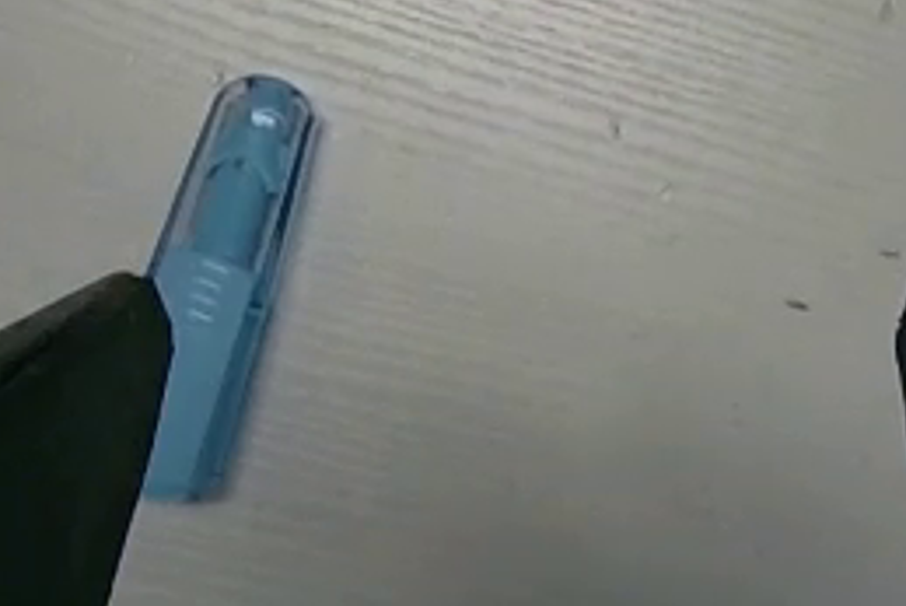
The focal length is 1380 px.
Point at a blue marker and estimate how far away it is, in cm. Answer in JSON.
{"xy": [218, 285], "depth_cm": 26.8}
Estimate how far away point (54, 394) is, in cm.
12.0
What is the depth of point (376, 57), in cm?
28.2
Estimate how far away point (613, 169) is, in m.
0.283
